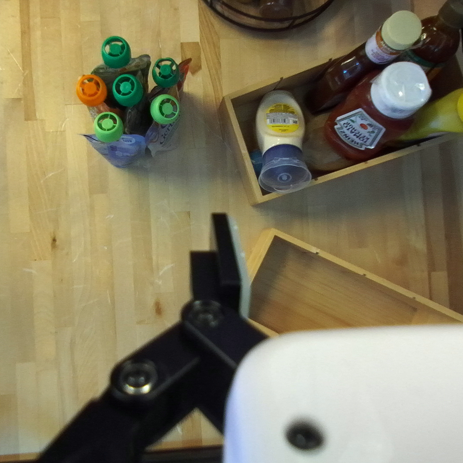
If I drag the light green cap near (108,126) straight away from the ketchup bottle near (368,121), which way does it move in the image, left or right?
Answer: Left
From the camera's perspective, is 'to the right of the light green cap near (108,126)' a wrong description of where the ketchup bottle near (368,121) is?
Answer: No
